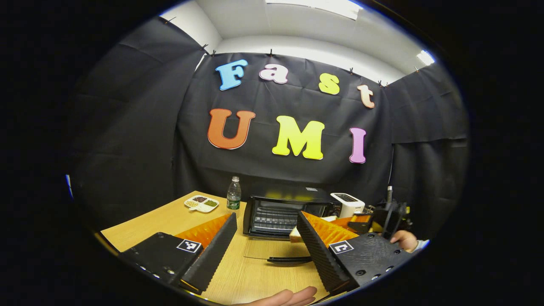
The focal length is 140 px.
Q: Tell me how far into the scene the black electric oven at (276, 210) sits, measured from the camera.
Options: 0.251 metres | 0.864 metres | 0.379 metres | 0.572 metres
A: 0.572 metres
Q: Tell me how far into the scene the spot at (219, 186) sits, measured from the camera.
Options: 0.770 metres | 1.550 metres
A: 0.770 metres
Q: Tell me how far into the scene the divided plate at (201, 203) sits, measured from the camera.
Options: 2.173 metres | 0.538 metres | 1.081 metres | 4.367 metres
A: 0.538 metres
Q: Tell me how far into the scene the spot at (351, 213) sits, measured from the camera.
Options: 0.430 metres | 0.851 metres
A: 0.430 metres
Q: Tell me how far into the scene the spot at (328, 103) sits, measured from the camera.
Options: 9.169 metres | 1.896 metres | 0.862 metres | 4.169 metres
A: 0.862 metres
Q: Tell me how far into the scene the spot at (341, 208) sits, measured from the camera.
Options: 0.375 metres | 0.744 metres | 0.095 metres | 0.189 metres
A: 0.375 metres
